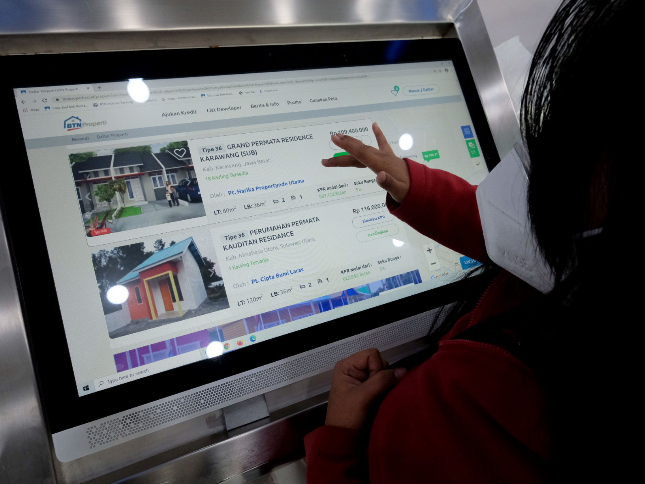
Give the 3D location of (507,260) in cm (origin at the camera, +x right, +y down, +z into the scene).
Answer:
(22, 2, 43)

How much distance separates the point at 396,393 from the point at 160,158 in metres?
0.47

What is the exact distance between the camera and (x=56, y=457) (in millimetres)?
541

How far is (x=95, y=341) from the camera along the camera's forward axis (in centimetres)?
49

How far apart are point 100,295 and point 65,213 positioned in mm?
122

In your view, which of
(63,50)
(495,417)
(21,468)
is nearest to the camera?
(495,417)

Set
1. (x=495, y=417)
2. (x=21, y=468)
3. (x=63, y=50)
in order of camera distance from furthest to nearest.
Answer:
(x=63, y=50), (x=21, y=468), (x=495, y=417)

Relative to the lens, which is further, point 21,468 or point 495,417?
point 21,468

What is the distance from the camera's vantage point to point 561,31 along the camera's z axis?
1.13 feet

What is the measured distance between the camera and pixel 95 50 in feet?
2.09

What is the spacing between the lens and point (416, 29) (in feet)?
2.86

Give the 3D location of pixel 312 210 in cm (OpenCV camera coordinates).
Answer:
(-2, -5, 63)

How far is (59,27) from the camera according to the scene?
600mm

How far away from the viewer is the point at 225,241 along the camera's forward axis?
570 millimetres

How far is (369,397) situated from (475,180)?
19.4 inches

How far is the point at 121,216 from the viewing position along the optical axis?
527mm

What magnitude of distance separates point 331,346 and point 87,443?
366mm

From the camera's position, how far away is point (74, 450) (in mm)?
489

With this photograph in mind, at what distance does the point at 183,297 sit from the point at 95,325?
11cm

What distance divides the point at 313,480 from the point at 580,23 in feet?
1.87

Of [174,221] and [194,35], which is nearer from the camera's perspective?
[174,221]

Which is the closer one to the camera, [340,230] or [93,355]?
[93,355]

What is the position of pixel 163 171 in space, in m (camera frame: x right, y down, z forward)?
(-0.24, -0.11, 0.56)
